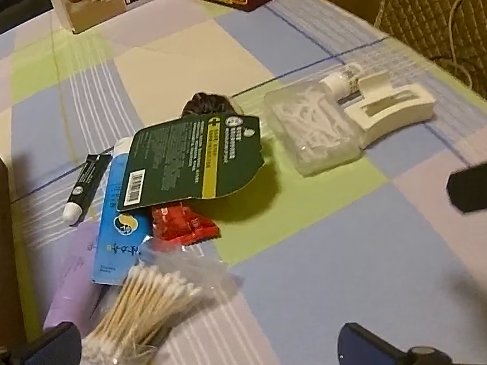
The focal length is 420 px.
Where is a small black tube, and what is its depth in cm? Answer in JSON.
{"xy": [82, 189], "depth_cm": 32.5}
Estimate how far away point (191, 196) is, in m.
0.28
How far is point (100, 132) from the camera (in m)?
0.37
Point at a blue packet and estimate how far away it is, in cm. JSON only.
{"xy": [118, 233], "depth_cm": 28.5}
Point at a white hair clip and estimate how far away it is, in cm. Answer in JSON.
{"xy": [389, 111], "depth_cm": 31.2}
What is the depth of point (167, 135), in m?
0.32
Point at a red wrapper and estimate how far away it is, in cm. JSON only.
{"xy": [180, 222], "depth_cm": 28.8}
